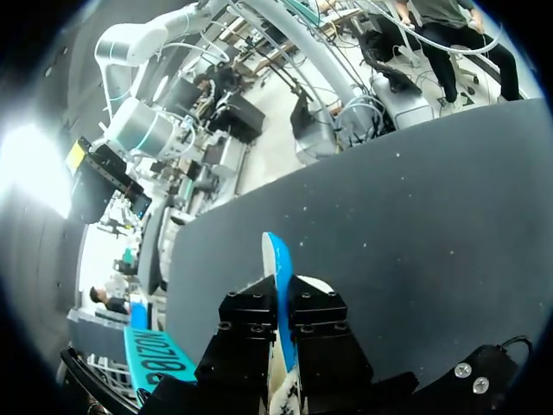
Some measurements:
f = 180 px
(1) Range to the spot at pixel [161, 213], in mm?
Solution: 1071 millimeters
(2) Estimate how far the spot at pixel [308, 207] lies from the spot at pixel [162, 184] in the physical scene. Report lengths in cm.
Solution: 377 centimeters
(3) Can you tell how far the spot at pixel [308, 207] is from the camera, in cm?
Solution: 22 centimeters
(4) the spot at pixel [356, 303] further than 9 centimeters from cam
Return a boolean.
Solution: true
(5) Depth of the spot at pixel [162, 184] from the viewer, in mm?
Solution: 3065 millimeters
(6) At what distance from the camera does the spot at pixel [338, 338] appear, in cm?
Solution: 6 centimeters
